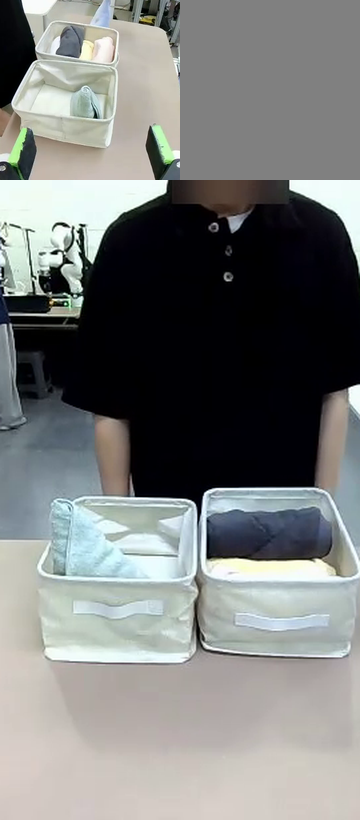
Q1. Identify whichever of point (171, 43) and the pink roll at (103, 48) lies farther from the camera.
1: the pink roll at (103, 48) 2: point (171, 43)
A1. 2: point (171, 43)

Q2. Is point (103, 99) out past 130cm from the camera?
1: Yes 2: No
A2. 2: No

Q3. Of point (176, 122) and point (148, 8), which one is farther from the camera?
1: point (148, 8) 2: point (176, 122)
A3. 1: point (148, 8)

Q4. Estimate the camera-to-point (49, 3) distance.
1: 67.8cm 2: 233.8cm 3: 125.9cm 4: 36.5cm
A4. 3: 125.9cm

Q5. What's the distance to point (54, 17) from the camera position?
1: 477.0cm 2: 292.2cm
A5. 2: 292.2cm

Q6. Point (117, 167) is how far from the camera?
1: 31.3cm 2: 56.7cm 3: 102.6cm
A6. 2: 56.7cm

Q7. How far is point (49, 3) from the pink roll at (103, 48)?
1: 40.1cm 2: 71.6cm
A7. 2: 71.6cm

